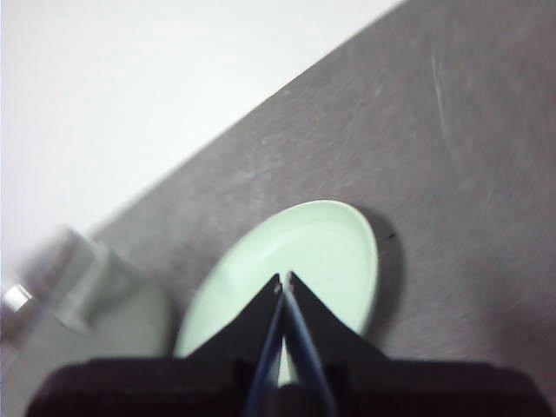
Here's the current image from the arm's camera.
Where along the depth axis is the spot at pixel (297, 229), counting from the camera? ~37.2 centimetres.
The spot at pixel (460, 124) vs the spot at pixel (314, 147), which is nearer the lens? The spot at pixel (460, 124).
Tell me how far into the scene the spot at pixel (164, 271) sits, measured from the camera. ~55.2 centimetres.
How far is the spot at pixel (288, 236) from where the picture was taken? ~37.7 centimetres.
How much is the distance from the spot at pixel (288, 236) to the spot at pixel (314, 147)? ~16.6 centimetres.
From this vantage point, how far off is the spot at pixel (211, 92)? ~79.7 centimetres.
What's the distance from my viewpoint to the spot at pixel (435, 220)? ~28.3 centimetres.
Please determine how far apart the spot at pixel (435, 220) and the spot at pixel (164, 271) are. ~39.5 centimetres.
